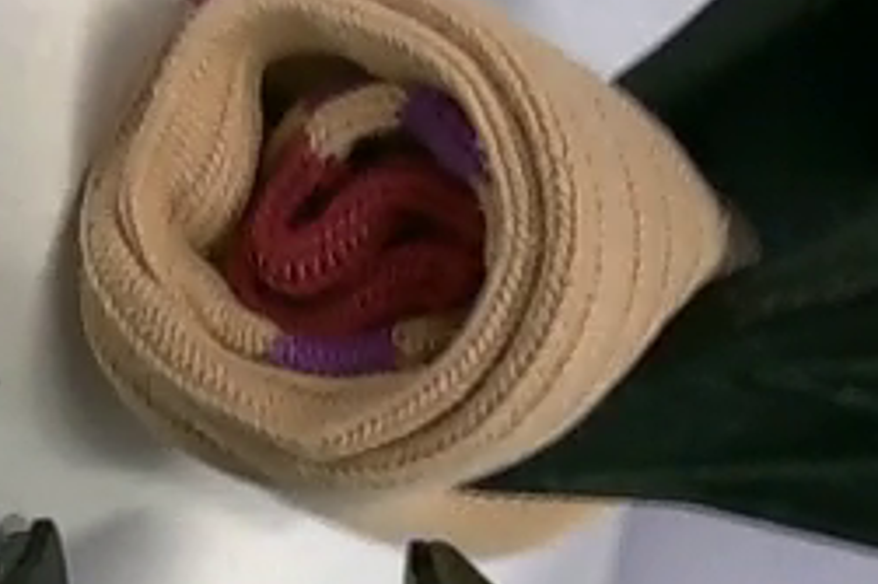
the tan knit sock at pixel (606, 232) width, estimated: 5.5 centimetres
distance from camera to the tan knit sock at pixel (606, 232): 12.3 centimetres
